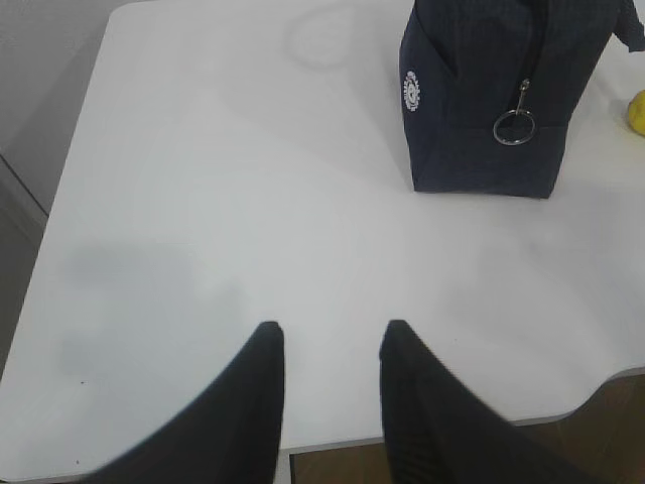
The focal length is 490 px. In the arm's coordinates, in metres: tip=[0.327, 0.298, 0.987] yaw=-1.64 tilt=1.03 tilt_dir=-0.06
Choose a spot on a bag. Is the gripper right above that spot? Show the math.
Bag: at (484, 101)
Where the gripper would land: below the picture
Offset right in the picture ≈ 0.115 m
Offset up in the picture ≈ 0.255 m
Picture right, in the arm's axes = (cos(yaw), sin(yaw)) = (cos(-1.64), sin(-1.64)) = (-0.069, -0.998)
Picture up, in the arm's axes = (-sin(yaw), cos(yaw)) = (0.998, -0.069)
Move = offset right · picture right + offset up · picture up = 0.115 · (-0.069, -0.998) + 0.255 · (0.998, -0.069) = (0.247, -0.132) m
Target = tip + move = (0.327, 0.298) + (0.247, -0.132) = (0.574, 0.166) m
Distance to move = √(0.247² + (-0.132)²) = 0.280 m
Lined up (within 0.02 m)? 0.280 ≥ 0.02, so no
